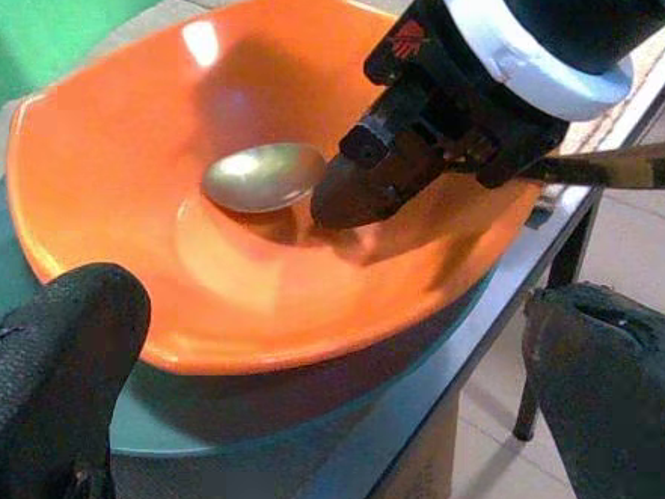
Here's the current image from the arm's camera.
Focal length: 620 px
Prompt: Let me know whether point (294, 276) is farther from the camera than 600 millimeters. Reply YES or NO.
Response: NO.

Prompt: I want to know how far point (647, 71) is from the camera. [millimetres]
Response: About 313 millimeters.

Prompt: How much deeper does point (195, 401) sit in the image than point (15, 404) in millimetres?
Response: About 141 millimeters.

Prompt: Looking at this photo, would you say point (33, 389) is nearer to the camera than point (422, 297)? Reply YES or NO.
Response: YES.

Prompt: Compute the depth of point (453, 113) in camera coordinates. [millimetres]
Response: About 177 millimeters.

